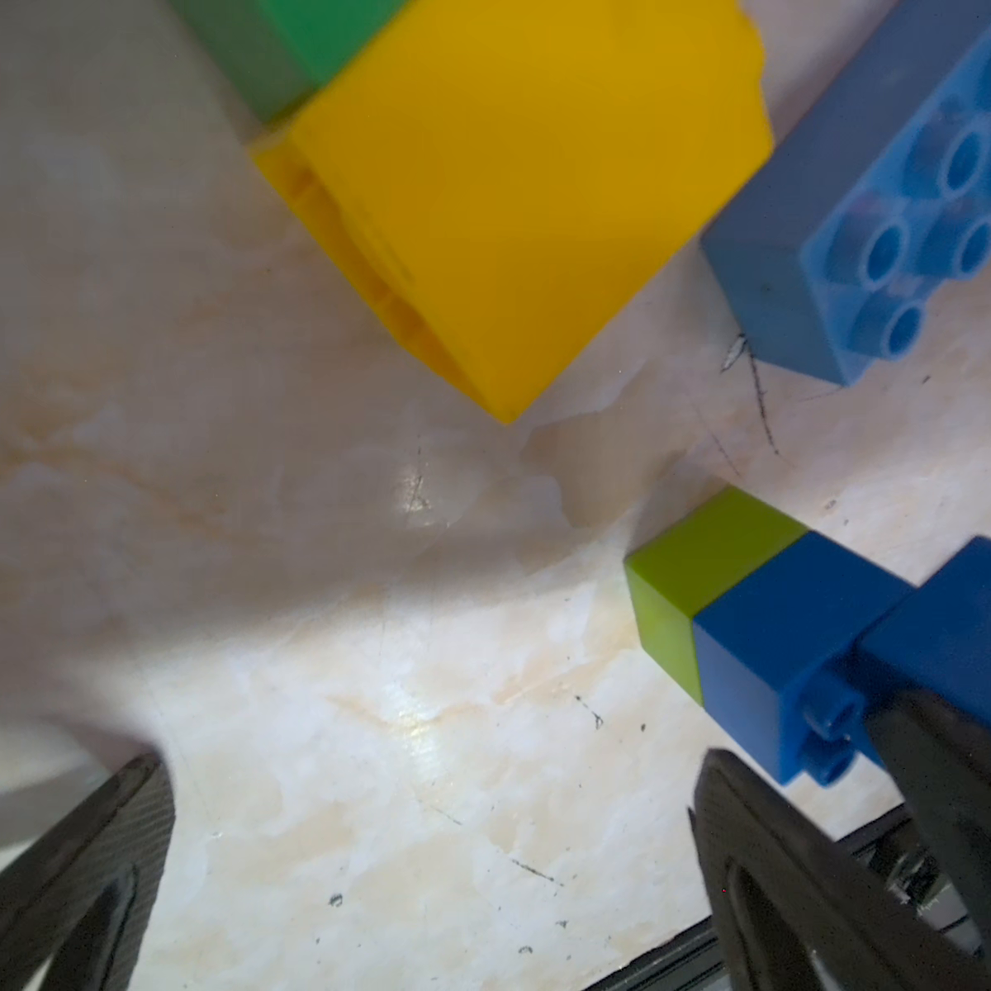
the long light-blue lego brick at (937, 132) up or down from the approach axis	Up.
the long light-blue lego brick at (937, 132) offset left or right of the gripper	Right 8 cm.
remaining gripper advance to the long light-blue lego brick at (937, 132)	3 cm.
